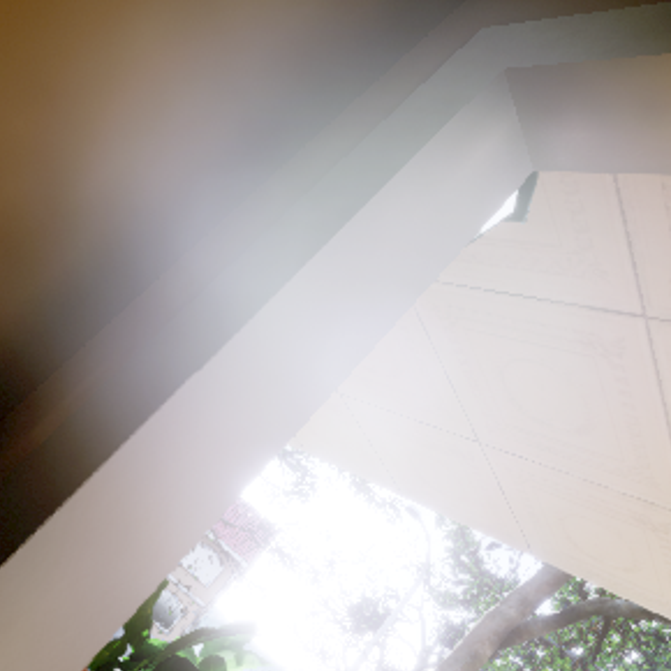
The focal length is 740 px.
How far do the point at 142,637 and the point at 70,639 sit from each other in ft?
11.0

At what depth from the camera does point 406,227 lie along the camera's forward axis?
0.92 meters

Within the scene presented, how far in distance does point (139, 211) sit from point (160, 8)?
0.24 meters

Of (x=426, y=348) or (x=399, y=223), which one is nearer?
(x=399, y=223)

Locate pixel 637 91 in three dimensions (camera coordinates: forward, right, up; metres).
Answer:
(0.87, 0.35, 0.27)

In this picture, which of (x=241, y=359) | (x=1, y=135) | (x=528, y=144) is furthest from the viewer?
(x=528, y=144)

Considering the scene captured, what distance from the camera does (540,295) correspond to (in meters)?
2.37

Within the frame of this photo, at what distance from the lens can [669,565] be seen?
118 inches

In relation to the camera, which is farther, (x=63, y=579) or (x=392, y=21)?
(x=392, y=21)

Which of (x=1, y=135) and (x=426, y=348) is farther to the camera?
(x=426, y=348)

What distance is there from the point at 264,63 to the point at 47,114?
309mm

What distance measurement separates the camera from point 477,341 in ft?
9.20

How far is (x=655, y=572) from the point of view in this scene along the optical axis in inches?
123

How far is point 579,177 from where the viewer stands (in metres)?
1.94

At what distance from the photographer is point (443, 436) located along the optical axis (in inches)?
142

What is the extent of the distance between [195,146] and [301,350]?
13.3 inches

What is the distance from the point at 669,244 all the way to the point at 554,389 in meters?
0.91

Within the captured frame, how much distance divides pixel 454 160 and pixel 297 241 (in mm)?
235

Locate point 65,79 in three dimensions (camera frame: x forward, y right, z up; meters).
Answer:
(0.89, -0.30, 0.28)

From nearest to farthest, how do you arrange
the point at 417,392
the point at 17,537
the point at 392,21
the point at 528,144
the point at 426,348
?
the point at 17,537
the point at 528,144
the point at 392,21
the point at 426,348
the point at 417,392

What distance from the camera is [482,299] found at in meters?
2.60

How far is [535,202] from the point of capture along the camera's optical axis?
6.92ft

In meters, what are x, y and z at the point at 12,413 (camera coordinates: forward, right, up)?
(0.89, -0.38, -0.10)
